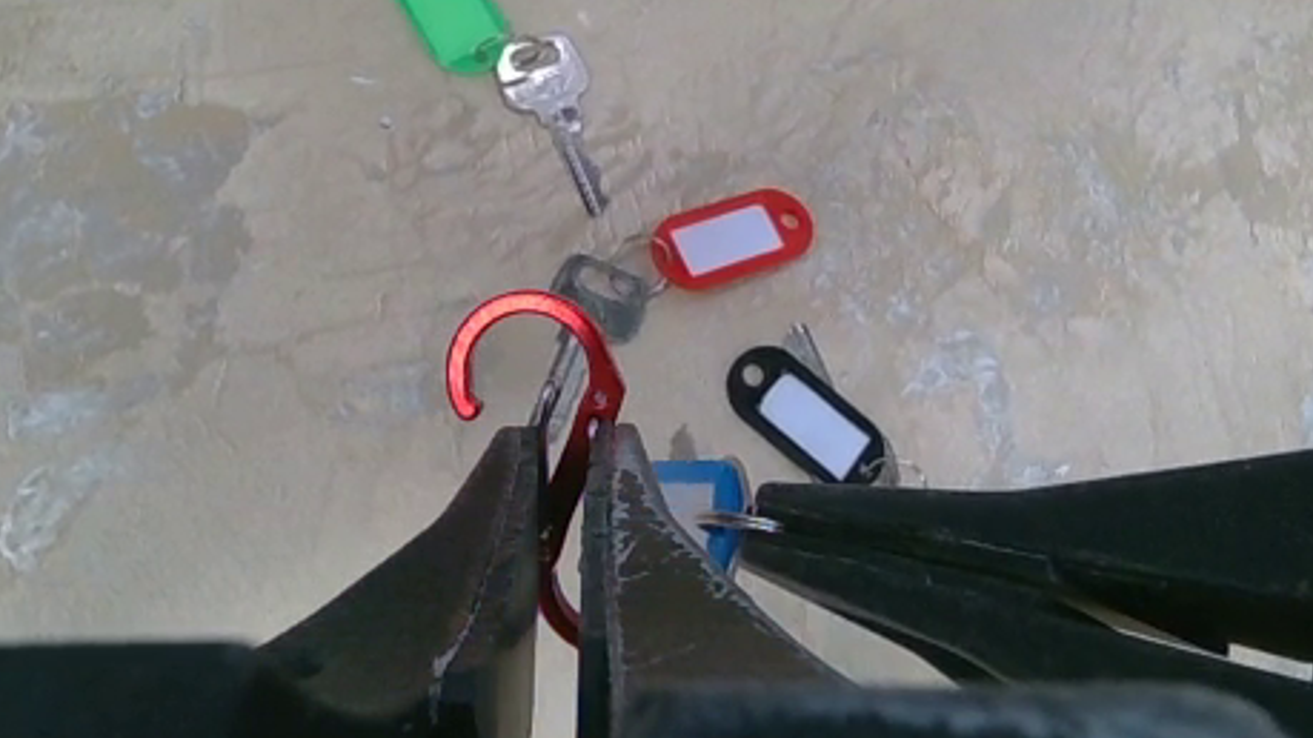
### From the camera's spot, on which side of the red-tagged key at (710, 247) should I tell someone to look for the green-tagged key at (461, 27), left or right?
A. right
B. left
B.

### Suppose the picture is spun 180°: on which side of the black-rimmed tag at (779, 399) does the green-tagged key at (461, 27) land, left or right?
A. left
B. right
B.

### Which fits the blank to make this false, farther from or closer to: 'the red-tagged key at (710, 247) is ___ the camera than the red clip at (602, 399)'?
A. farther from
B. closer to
B.

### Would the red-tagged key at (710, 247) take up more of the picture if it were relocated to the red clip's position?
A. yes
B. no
A.

